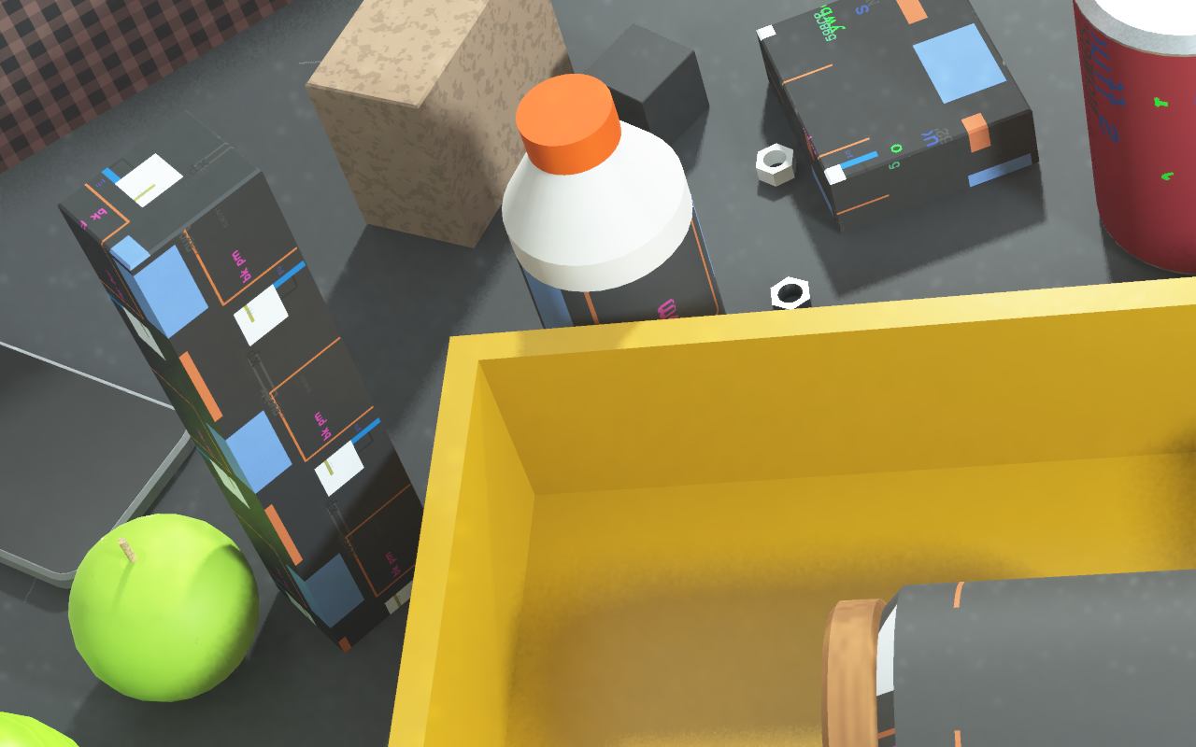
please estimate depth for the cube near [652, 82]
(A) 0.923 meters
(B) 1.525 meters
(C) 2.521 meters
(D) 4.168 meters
(A)
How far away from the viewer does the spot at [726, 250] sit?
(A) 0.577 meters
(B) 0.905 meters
(B)
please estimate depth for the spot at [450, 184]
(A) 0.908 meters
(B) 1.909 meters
(A)
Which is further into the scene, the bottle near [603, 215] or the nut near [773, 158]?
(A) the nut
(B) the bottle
(A)
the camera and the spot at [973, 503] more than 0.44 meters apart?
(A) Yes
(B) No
(A)
